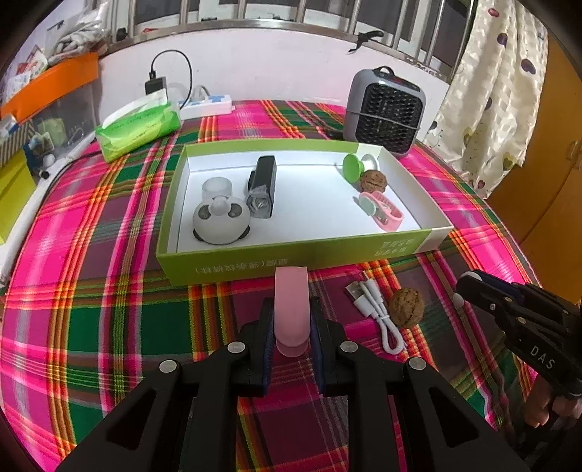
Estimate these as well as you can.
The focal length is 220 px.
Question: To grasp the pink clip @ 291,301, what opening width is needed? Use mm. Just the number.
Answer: 17

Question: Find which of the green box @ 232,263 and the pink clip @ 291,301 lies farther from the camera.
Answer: green box

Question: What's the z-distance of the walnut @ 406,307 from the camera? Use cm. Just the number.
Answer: 13.0

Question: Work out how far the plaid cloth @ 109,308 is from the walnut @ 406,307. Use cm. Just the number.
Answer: 20.9

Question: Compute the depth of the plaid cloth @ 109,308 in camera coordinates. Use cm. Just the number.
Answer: 12.0

